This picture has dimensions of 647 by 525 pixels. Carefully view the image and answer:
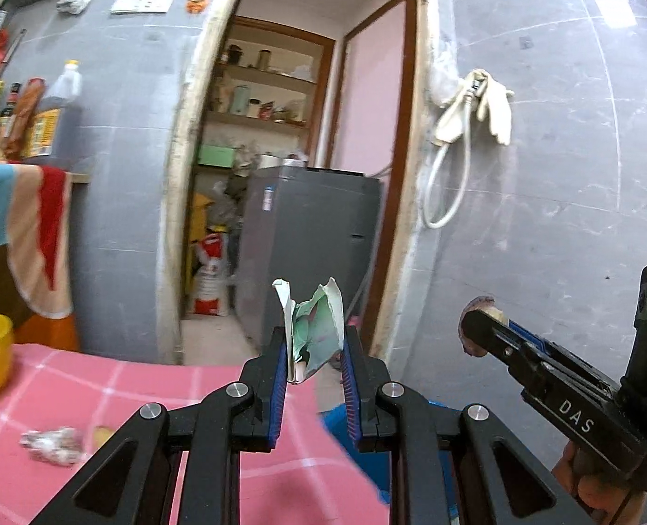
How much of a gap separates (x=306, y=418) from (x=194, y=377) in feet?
0.48

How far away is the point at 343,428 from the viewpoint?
1.312 ft

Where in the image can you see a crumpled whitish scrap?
(54,444)

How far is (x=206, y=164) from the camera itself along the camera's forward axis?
153.5cm

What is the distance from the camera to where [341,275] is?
125.4 centimetres

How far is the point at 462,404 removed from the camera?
2.427 feet

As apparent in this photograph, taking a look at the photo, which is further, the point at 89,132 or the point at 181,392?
the point at 89,132

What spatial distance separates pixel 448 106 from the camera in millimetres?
723

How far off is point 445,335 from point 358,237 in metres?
0.58

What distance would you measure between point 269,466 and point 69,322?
0.49 meters

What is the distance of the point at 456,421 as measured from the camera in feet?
0.22

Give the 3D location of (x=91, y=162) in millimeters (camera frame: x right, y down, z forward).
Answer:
(-529, -232, 466)

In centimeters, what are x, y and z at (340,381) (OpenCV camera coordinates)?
(7.6, 50.6, 114.7)

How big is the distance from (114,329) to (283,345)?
0.72 meters

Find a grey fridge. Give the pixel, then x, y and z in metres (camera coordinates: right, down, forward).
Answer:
(310,246), at (-0.053, -0.064, 1.152)

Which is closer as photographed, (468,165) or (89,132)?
(89,132)

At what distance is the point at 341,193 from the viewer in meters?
1.16

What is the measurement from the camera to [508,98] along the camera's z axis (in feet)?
2.04

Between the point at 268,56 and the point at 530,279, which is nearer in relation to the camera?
the point at 530,279

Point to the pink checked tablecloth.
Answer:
[77,395]
